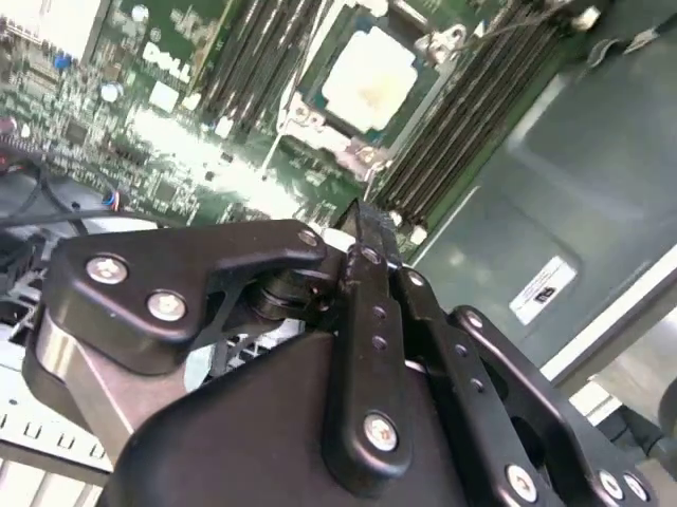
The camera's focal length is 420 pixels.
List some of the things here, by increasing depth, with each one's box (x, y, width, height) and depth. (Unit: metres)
- black memory slot: [203, 0, 66, 109], 0.225 m
- black memory slot: [219, 0, 70, 116], 0.226 m
- black cable: [285, 0, 47, 111], 0.228 m
- black cable: [451, 2, 117, 52], 0.231 m
- black memory slot: [236, 0, 85, 123], 0.242 m
- black memory slot: [415, 29, 142, 192], 0.242 m
- black memory slot: [399, 26, 138, 183], 0.244 m
- green motherboard: [0, 0, 510, 226], 0.244 m
- black cable: [0, 209, 185, 20], 0.251 m
- black cable: [3, 163, 40, 54], 0.256 m
- black cable: [41, 174, 48, 62], 0.263 m
- black memory slot: [378, 10, 141, 199], 0.268 m

